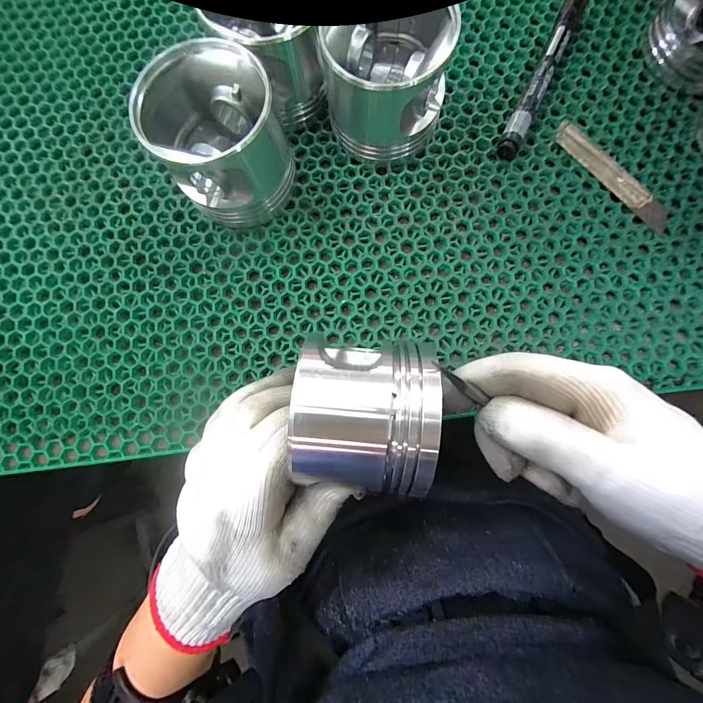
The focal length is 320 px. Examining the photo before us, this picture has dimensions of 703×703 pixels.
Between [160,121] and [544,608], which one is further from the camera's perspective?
[544,608]

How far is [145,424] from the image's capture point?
22.3 centimetres

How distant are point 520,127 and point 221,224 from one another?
0.23m

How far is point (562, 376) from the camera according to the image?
0.14 meters

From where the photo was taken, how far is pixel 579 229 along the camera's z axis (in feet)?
0.77

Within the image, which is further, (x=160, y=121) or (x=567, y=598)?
(x=567, y=598)

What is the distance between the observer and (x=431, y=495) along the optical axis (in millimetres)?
309

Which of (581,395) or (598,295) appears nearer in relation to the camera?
(581,395)

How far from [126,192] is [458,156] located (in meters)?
0.25

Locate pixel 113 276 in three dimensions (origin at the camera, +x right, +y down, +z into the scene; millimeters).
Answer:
(-174, -55, 237)

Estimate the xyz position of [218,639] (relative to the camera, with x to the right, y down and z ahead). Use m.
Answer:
(-0.075, 0.162, 0.182)

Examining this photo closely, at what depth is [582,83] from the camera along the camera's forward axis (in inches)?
9.77

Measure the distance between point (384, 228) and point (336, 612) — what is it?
0.988 feet

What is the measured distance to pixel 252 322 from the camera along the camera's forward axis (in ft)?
0.76

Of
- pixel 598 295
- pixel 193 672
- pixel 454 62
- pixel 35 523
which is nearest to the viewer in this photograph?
pixel 193 672

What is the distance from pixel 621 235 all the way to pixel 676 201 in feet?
0.16

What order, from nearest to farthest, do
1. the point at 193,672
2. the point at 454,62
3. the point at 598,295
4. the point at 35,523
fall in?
the point at 193,672
the point at 598,295
the point at 454,62
the point at 35,523

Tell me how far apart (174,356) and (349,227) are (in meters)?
0.16

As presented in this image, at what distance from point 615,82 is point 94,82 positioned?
408 mm

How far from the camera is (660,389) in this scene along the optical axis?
0.720 feet

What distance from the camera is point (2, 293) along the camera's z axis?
0.774 ft

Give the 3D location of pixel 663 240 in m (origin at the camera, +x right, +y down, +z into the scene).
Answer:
(0.224, -0.079, 0.232)

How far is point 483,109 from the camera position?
24.8 centimetres
